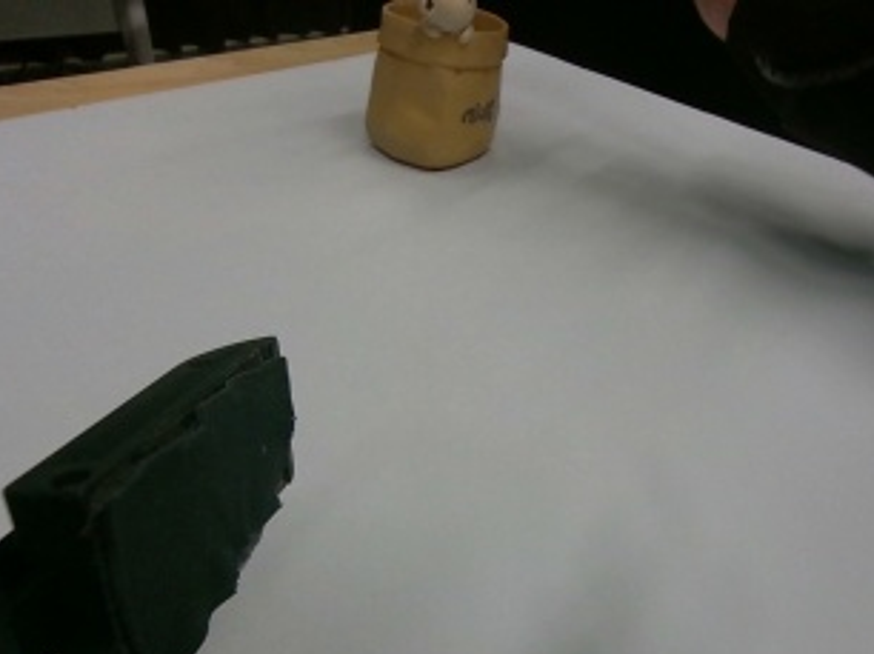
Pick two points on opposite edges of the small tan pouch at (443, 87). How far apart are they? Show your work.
Physical size ≈ 7.5 cm
Opposite edges: (372, 77), (499, 95)
Size in pixels = sqrt((499 - 372)^2 + (95 - 77)^2) = 128 px
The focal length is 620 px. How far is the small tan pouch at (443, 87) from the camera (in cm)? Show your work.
Distance = focal length * physical size / size in pixels = 620 * 7.5 / 128 = 36.3 cm
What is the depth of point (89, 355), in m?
0.21
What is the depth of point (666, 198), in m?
0.40
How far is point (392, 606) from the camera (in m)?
0.17
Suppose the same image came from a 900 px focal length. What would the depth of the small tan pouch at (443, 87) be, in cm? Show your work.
Distance = focal length * physical size / size in pixels = 900 * 7.5 / 128 = 52.7 cm
